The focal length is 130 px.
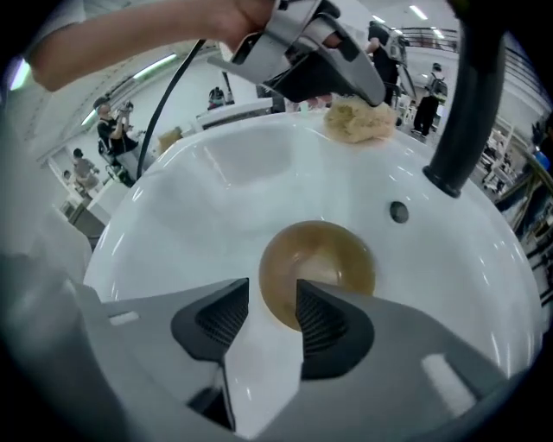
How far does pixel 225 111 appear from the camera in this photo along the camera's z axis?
2.194 feet

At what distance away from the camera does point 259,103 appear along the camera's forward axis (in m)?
0.684
